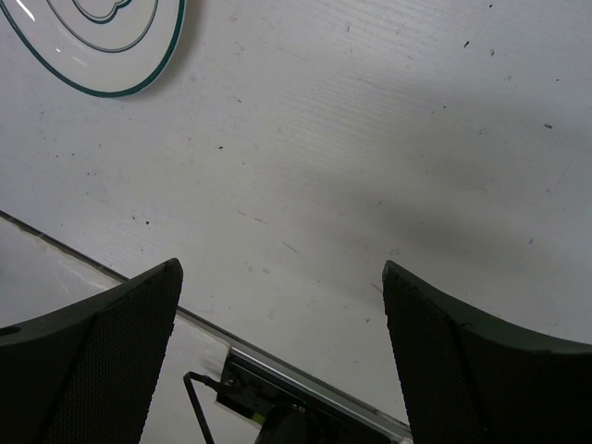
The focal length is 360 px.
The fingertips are 12.8 cm off the work surface.
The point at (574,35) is 0.0 cm above the work surface.
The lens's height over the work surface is 23.9 cm.
